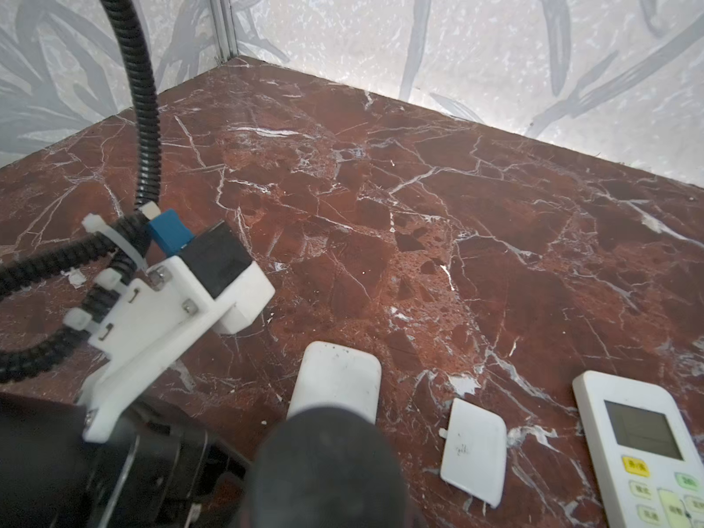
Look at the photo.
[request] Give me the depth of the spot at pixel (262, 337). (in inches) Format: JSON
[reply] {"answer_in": 8.9}
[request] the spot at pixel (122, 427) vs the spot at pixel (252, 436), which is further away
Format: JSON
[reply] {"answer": "spot at pixel (252, 436)"}
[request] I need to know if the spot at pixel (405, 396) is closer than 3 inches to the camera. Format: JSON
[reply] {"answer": false}
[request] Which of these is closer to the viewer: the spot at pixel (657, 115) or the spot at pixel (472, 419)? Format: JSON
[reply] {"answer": "spot at pixel (472, 419)"}
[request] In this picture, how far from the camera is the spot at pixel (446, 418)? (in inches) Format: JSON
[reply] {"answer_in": 8.1}
